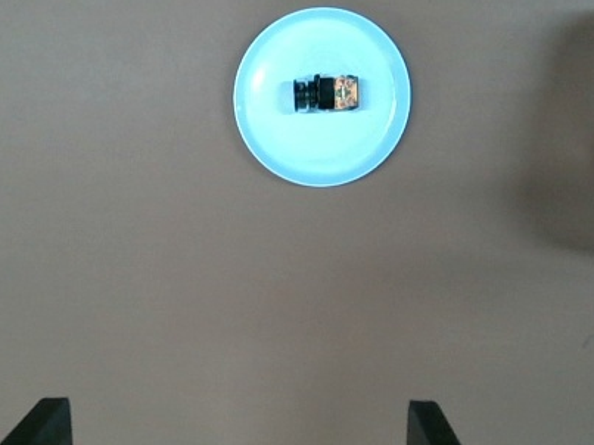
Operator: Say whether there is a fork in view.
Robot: No, there isn't a fork.
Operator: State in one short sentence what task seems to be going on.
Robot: The gripper seems to be picking up a small object from a plate or placing it there.
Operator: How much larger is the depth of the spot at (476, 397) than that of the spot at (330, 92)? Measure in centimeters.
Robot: 9.6
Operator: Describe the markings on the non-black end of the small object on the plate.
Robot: Mottled orange and dark pattern
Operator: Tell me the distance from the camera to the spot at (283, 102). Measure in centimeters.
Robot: 61.3
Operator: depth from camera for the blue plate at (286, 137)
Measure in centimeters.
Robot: 62.1
